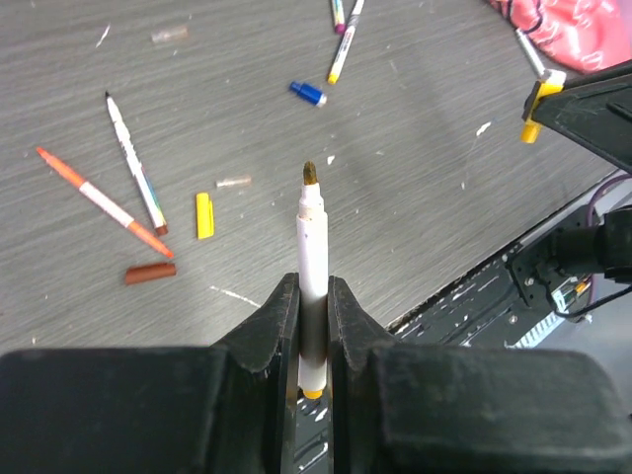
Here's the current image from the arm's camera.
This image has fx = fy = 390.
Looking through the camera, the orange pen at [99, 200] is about 12.7 inches away.
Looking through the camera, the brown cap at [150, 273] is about 13.0 inches away.
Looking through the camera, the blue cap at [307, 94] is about 16.0 inches away.
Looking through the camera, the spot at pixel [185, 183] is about 14.1 inches away.
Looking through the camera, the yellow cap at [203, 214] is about 13.9 inches away.
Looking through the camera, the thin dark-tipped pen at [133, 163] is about 13.2 inches away.
